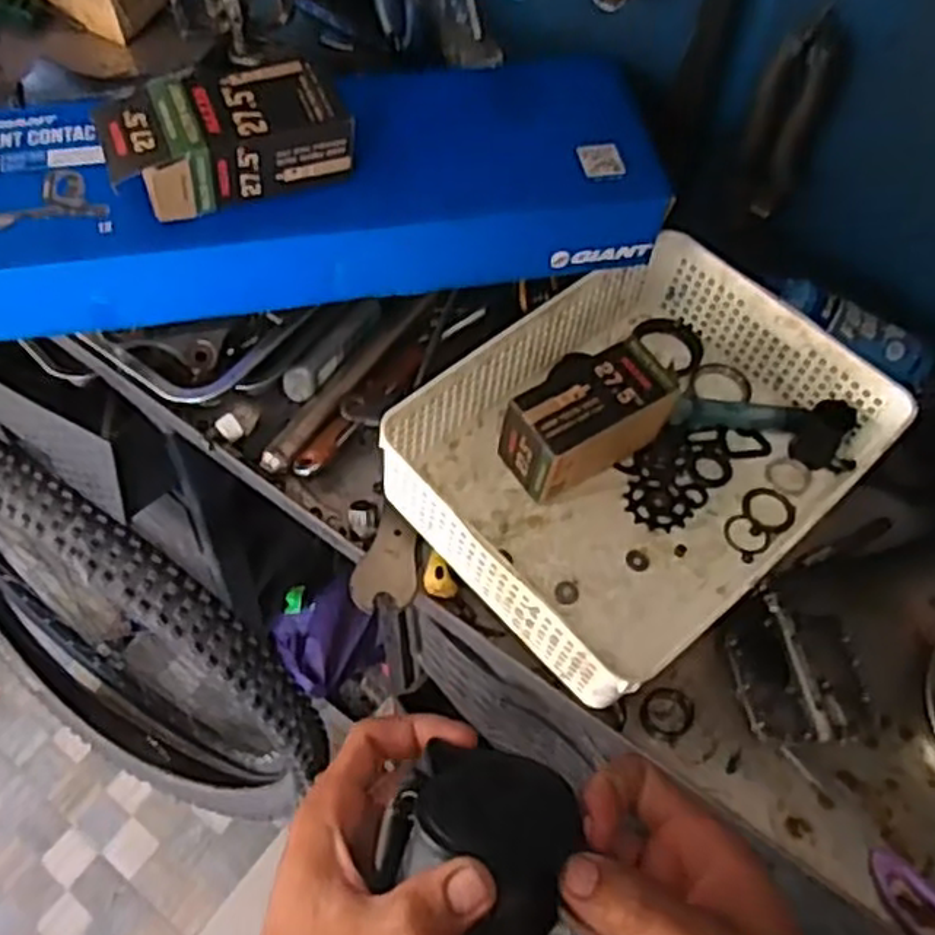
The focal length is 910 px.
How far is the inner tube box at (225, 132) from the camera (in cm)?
63.5
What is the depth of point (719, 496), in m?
0.635
